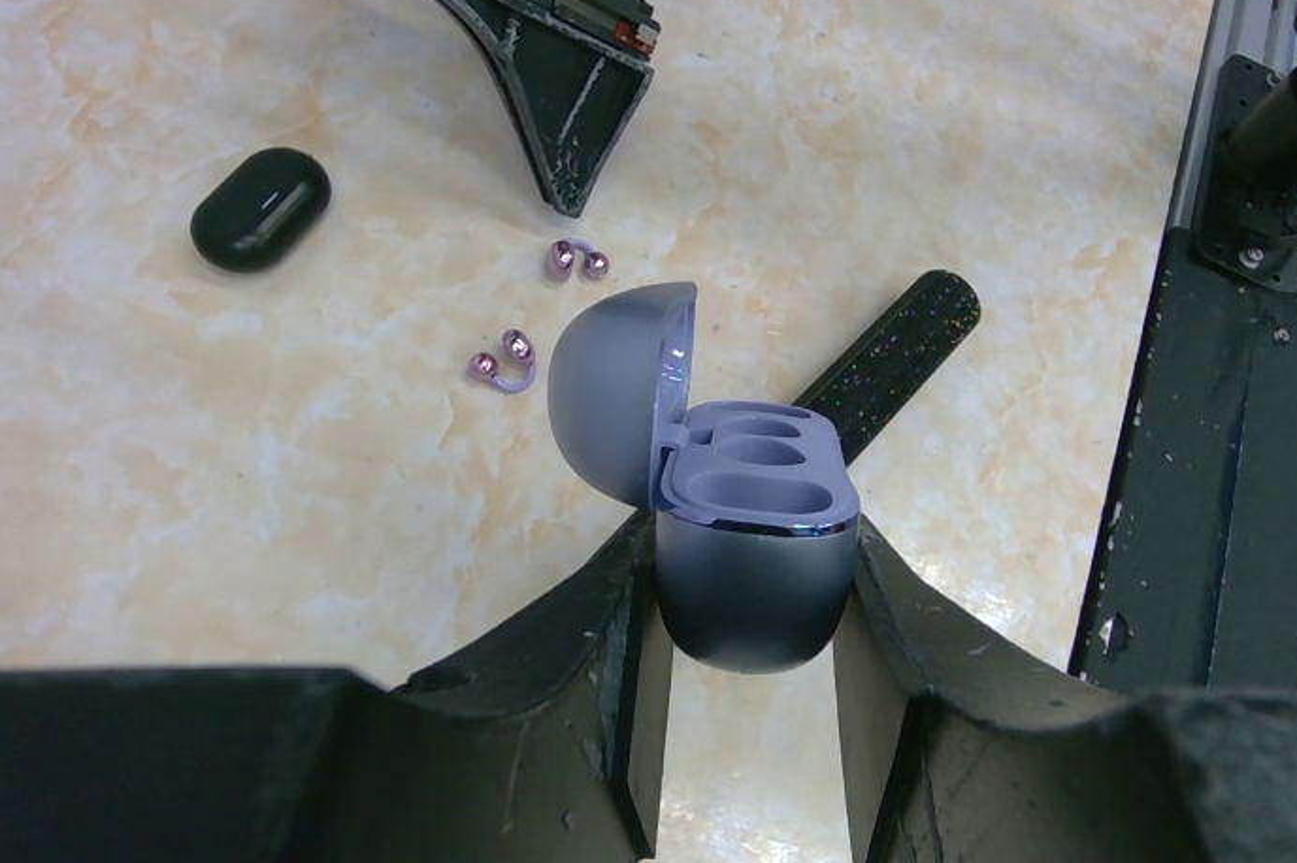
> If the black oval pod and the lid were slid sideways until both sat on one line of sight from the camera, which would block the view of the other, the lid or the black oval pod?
the lid
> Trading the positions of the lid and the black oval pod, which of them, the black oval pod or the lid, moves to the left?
the lid
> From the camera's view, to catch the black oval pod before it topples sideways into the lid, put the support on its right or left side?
right
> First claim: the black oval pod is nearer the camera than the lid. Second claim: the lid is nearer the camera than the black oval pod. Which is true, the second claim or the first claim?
the second claim
